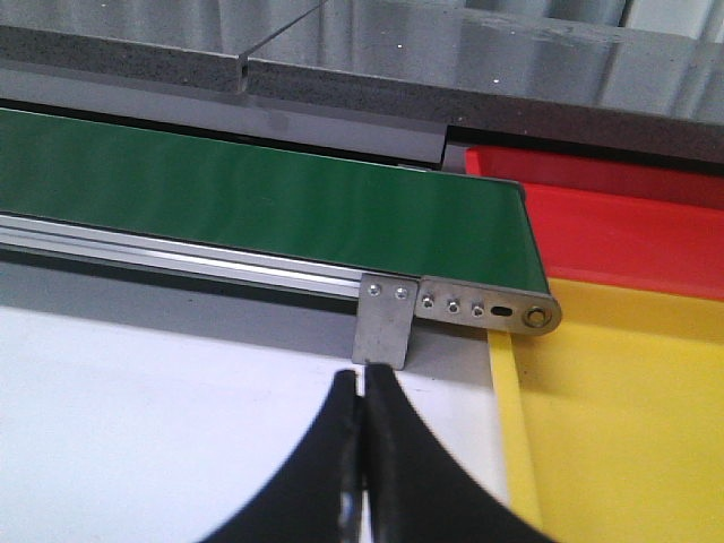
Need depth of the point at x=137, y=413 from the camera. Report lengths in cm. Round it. 30 centimeters.
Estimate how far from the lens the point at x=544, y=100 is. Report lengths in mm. 559 millimeters.
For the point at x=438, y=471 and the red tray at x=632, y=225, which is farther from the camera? The red tray at x=632, y=225.
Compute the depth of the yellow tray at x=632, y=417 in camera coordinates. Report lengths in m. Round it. 0.33 meters.
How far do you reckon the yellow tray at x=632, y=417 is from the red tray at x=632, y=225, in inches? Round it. 11 inches.
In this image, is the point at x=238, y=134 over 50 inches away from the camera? Nope.
